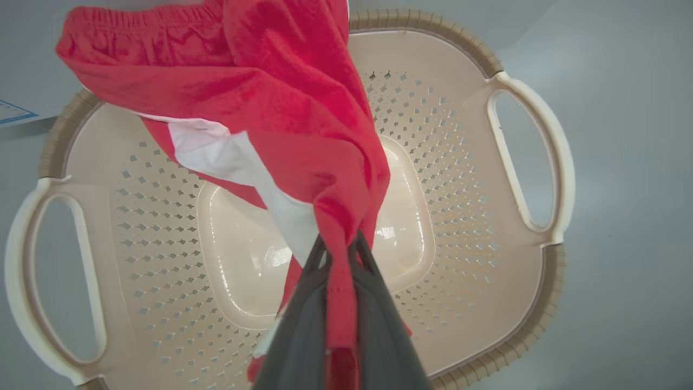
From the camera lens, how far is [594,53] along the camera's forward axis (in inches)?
13.94

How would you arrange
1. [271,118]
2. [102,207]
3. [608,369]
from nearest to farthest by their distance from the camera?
[271,118], [102,207], [608,369]

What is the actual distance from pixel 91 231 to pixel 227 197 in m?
0.114

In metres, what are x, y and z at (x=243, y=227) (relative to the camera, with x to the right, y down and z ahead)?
(-0.103, 0.040, 0.269)

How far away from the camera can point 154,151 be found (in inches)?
7.72

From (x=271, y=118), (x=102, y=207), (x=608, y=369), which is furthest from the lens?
(x=608, y=369)

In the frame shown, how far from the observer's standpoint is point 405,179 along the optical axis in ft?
0.878

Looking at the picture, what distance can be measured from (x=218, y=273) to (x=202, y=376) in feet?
0.294

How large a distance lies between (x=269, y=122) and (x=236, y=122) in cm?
1.8

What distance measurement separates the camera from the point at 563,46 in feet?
1.149

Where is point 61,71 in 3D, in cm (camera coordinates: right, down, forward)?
(-21.3, -8.8, 18.7)

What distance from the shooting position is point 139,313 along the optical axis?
0.189 m

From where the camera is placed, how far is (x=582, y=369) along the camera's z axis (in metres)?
0.277

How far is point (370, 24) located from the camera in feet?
0.500

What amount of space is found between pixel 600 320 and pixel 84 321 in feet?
1.792

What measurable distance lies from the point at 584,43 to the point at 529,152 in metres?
0.203

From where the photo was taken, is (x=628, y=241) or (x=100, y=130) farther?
(x=628, y=241)

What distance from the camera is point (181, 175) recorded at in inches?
9.17

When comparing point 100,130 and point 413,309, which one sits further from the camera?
point 413,309

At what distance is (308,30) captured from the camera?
0.128 metres

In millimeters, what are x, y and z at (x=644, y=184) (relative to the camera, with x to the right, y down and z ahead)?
(383, -5, 322)

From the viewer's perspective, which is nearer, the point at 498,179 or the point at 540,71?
the point at 498,179

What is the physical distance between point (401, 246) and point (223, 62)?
21.6cm
